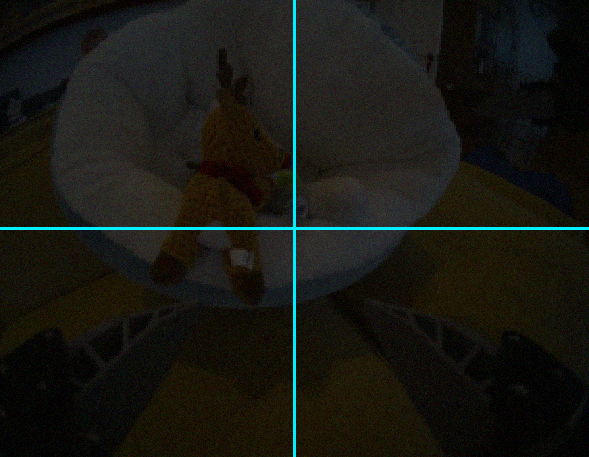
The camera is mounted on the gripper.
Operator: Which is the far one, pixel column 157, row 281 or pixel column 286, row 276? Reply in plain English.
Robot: Farther: pixel column 286, row 276
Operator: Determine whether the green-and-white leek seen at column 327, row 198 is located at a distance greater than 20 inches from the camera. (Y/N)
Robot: N
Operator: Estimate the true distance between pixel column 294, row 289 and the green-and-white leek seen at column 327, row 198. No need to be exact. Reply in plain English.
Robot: Estimated: 4 inches.
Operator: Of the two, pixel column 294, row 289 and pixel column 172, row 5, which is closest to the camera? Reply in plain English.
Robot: Pixel column 294, row 289 is in front.
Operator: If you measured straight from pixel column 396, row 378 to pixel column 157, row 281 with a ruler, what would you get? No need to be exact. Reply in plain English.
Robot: It's about 11 inches.
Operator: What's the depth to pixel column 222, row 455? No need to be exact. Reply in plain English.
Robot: Close to 7 inches.
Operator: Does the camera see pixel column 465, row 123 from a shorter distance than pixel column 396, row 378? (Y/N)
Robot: N
